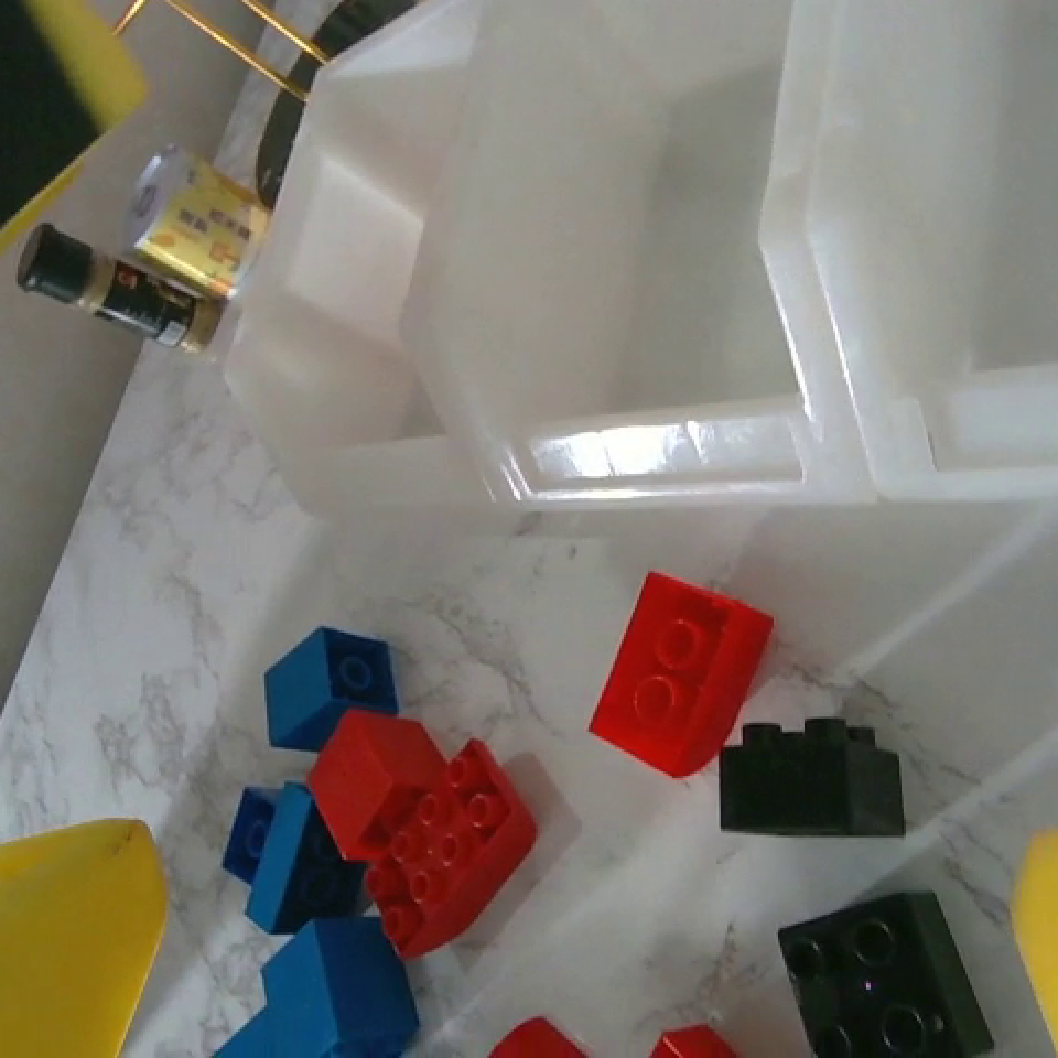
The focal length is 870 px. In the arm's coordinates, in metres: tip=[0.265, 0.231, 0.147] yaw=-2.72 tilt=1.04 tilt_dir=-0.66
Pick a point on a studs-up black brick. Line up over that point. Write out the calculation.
Studs-up black brick: pixel (880, 986)
Where the gripper would land: (982, 904)
Offset right in the image ≈ -0.017 m
Offset up in the image ≈ -0.015 m
Image right, in the arm's axes = (cos(yaw), sin(yaw)) = (cos(-2.72), sin(-2.72)) = (-0.912, -0.409)
Image up, in the arm's axes = (-sin(yaw), cos(yaw)) = (0.409, -0.912)
Move = offset right × image right + offset up × image up = -0.017 × (-0.912, -0.409) + (-0.015) × (0.409, -0.912) = (0.009, 0.021) m
Goal = tip + move = (0.265, 0.231) + (0.009, 0.021) = (0.274, 0.252) m
Distance to move = √(0.009² + 0.021²) = 0.023 m
Lined up to begin with (within 0.02 m)? 0.023 ≥ 0.02, so no
